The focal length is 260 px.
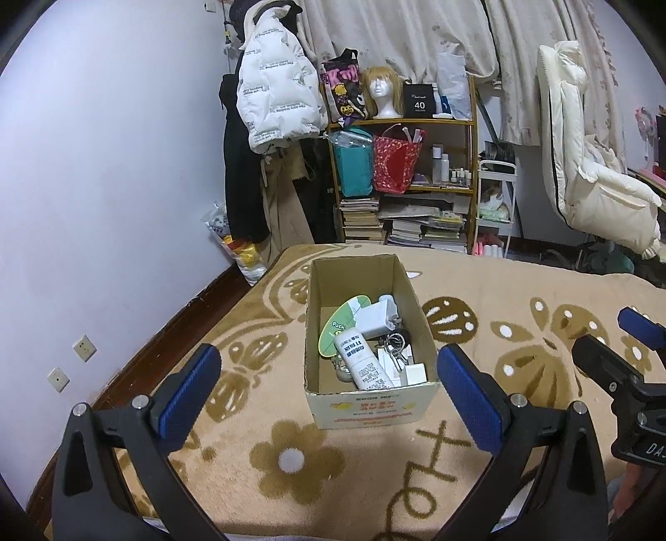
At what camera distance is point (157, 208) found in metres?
0.94

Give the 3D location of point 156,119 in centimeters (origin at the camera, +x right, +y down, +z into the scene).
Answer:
(-77.7, -68.4, 80.4)

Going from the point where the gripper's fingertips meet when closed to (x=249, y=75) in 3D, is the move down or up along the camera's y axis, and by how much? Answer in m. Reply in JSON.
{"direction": "up", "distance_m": 0.788}

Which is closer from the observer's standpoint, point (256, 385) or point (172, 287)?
point (256, 385)

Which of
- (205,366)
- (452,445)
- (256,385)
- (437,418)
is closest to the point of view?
(205,366)

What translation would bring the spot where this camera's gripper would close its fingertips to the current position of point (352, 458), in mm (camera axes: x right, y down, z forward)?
(29, 194, 122)

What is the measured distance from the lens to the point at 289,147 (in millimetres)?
1116

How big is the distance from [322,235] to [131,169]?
3.385ft

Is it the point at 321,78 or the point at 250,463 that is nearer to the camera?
the point at 250,463

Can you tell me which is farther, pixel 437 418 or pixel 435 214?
pixel 435 214

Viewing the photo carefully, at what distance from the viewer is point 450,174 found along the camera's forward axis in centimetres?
111.0

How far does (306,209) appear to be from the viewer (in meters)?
1.29

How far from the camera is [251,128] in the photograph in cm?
80.1

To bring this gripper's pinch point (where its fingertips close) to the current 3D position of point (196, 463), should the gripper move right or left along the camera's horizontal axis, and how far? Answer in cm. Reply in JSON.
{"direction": "left", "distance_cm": 18.3}

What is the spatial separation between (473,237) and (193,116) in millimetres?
1516

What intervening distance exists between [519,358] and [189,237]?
132.2 cm

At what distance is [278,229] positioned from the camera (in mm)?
1283

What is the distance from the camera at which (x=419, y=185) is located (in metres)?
1.10

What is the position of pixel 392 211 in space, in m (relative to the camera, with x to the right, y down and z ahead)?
(0.314, -0.302, 1.231)

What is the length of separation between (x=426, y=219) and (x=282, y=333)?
0.99m

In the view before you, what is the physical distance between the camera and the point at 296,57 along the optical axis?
0.78 metres

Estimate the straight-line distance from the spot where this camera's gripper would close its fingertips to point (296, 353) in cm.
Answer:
30.3

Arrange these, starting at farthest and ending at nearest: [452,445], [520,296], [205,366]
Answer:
1. [520,296]
2. [452,445]
3. [205,366]

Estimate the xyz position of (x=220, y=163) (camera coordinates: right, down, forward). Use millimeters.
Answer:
(-580, -576, 1197)

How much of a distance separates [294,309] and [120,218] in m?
0.88

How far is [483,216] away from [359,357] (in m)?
1.04

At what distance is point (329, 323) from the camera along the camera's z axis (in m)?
0.41
